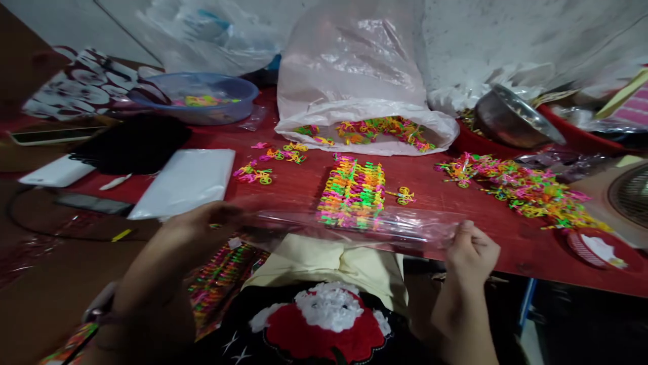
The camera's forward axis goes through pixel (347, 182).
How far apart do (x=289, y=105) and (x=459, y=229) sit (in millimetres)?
695

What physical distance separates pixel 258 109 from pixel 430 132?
75.5cm

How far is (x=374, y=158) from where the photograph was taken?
1.964 feet

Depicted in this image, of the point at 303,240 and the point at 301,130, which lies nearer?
the point at 303,240

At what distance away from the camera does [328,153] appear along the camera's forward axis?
569 millimetres

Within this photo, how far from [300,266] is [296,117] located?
0.536 m

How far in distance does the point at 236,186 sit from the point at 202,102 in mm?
588

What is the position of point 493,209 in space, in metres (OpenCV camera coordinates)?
(0.466, 0.114, 0.506)

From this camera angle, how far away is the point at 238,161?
0.492m

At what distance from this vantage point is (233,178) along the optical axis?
44.1 centimetres

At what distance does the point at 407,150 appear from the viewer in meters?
0.645

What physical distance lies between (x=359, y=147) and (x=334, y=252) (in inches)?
18.90

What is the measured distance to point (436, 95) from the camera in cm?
86.9

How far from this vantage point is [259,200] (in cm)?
40.1

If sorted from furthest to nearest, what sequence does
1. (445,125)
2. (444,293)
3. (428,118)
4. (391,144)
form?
(391,144), (445,125), (428,118), (444,293)

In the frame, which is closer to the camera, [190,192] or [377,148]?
[190,192]

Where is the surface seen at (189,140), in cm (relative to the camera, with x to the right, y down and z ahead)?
(-52.9, -18.3, 53.0)

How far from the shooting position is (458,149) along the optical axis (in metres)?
0.649

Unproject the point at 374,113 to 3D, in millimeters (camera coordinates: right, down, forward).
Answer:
(74, -248, 432)

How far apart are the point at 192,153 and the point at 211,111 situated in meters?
0.217

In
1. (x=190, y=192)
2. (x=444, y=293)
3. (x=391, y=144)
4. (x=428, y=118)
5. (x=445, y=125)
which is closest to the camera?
(x=444, y=293)

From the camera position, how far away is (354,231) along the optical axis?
26.9cm
